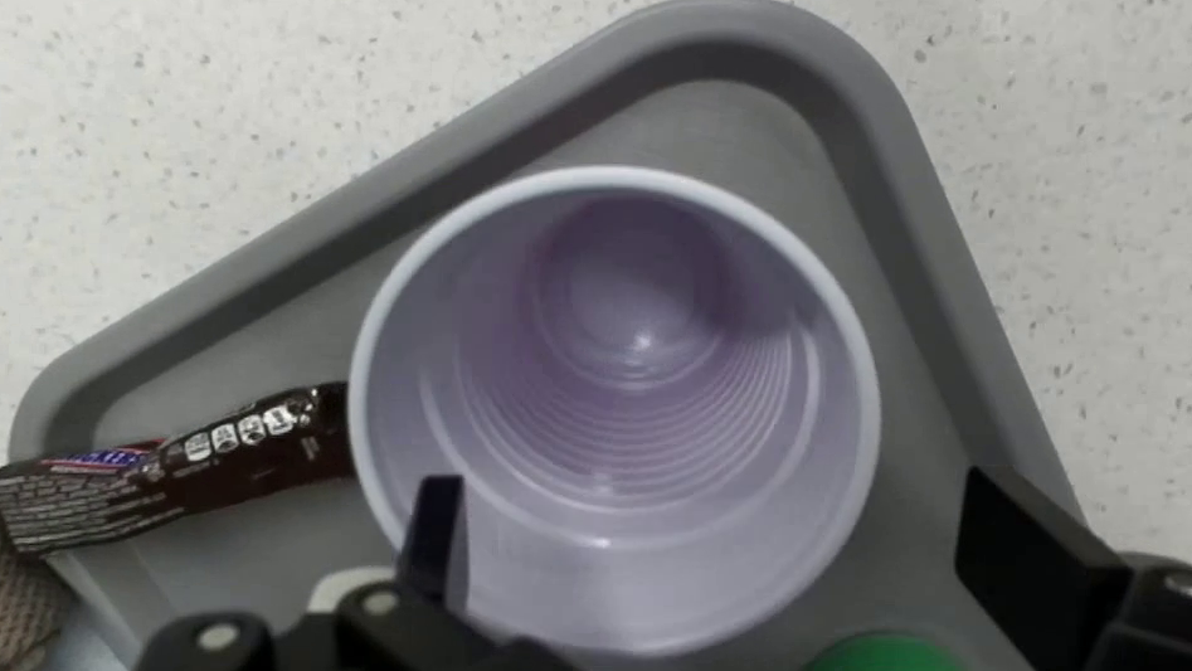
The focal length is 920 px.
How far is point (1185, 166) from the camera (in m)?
0.244
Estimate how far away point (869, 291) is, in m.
0.264
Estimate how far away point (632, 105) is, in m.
0.254
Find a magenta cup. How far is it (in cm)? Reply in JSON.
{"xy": [613, 361], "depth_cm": 27.9}
